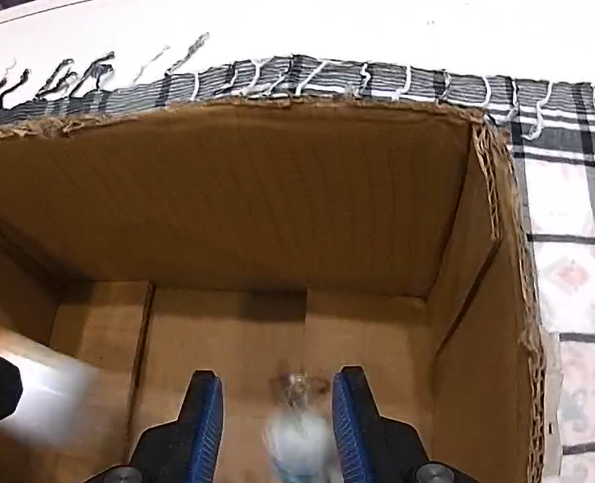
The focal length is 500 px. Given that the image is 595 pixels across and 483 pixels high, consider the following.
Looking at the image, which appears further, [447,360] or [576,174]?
[576,174]

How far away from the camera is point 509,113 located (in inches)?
12.34

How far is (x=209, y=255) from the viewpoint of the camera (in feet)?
0.759

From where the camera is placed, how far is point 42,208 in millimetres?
201

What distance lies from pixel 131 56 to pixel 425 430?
0.372 metres

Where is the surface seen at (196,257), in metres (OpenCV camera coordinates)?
(-0.049, 0.007, 0.235)

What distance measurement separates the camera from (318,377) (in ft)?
0.788

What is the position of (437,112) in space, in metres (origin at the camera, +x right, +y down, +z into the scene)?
(0.039, -0.036, 0.132)

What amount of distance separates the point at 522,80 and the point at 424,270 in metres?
0.201

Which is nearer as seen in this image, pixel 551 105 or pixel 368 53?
pixel 551 105

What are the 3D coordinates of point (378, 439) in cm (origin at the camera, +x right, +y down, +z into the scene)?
(1.6, 3.8, 9.1)

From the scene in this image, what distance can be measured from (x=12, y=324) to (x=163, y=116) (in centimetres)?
17.1

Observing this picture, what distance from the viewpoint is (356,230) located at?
0.194 meters

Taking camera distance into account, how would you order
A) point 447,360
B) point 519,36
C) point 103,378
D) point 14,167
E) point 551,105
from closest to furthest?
point 14,167 < point 447,360 < point 103,378 < point 551,105 < point 519,36

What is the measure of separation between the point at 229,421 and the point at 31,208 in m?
0.144

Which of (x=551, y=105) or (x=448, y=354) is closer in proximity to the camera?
(x=448, y=354)

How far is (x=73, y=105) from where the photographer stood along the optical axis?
14.93 inches

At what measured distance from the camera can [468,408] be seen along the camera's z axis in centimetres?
15.4

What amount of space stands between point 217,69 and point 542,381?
1.115 ft

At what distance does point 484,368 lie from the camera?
13.8cm

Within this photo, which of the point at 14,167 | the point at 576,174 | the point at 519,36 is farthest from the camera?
the point at 519,36

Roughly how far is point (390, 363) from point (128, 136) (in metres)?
0.165

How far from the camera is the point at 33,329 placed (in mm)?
259
